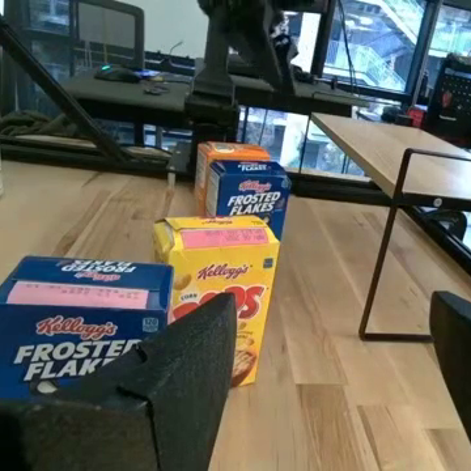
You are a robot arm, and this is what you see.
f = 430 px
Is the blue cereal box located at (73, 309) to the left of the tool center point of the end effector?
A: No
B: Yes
B
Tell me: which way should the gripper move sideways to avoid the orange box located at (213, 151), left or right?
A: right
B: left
A
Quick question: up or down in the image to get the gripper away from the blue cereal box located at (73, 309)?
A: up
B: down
A
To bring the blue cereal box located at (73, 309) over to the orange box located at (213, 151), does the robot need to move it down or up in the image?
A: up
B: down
A
